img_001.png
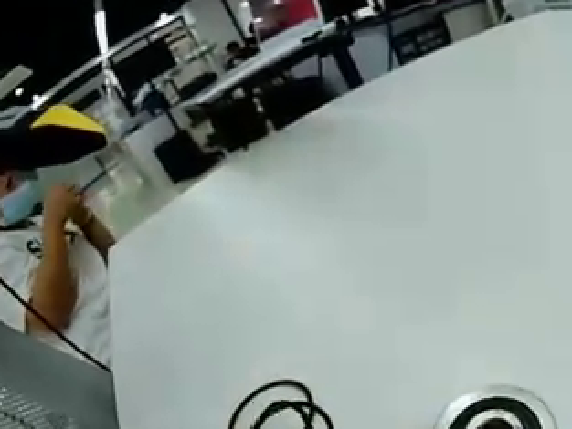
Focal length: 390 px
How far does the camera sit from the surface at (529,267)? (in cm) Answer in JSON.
{"value_cm": 15.9}
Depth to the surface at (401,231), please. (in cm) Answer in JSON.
{"value_cm": 23.1}
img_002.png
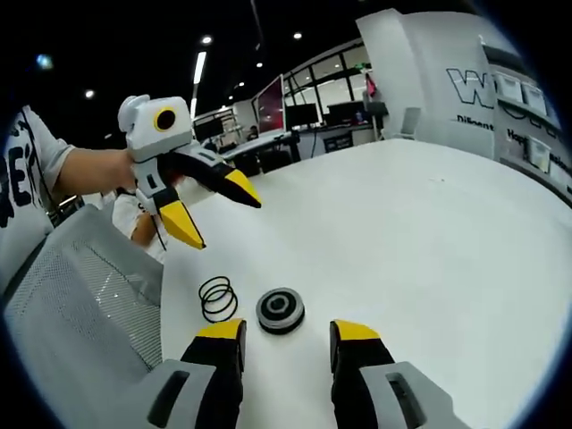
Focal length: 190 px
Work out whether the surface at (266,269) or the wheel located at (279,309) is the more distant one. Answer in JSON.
{"value": "surface at (266,269)"}
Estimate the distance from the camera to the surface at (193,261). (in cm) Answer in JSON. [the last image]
{"value_cm": 27.0}
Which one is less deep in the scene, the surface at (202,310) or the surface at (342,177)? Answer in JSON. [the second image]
{"value": "surface at (202,310)"}
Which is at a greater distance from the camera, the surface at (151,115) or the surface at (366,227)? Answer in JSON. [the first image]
{"value": "surface at (151,115)"}
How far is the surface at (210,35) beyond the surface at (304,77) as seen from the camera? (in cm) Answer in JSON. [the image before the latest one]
{"value_cm": 247.9}
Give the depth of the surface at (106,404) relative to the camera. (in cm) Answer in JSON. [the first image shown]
{"value_cm": 23.1}
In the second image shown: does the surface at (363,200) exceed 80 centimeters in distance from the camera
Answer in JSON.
{"value": false}
